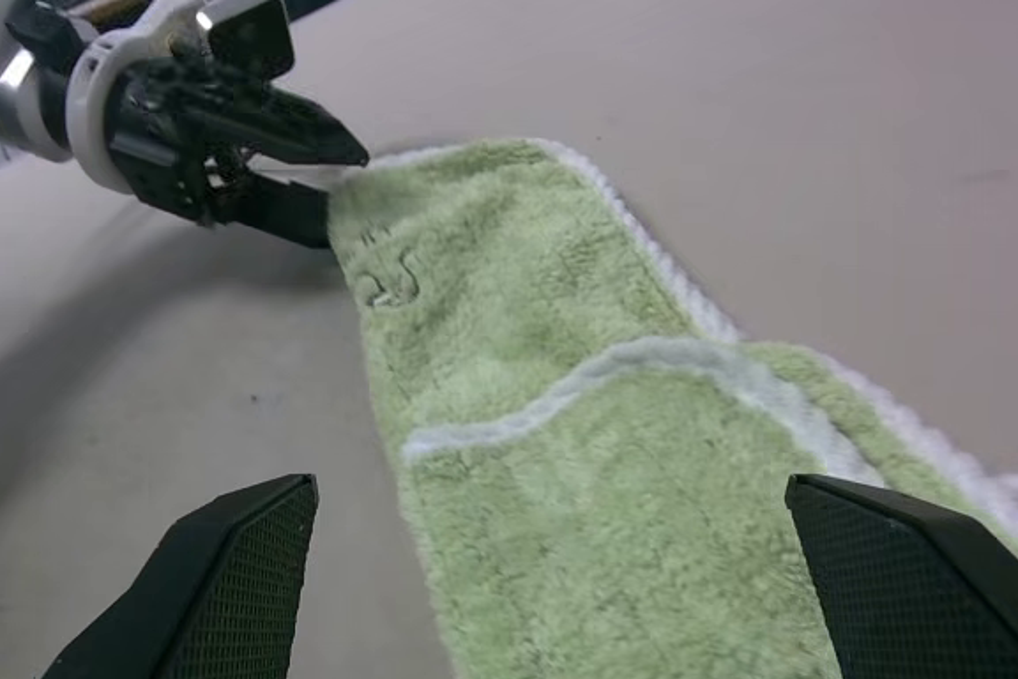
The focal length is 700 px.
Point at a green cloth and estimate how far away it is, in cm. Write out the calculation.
Pixel: (596, 450)
Endpoints: (424, 568), (901, 435)
Span in pixels = √((901 - 424)² + (568 - 435)²) = 495 px
True span ≈ 13.5 cm
Distance from the camera = focal length × true span / span in pixels = 700 × 13.5 / 495 = 19.1 cm
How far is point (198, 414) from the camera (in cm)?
27.9
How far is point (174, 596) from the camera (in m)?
0.07
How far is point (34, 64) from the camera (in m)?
0.29
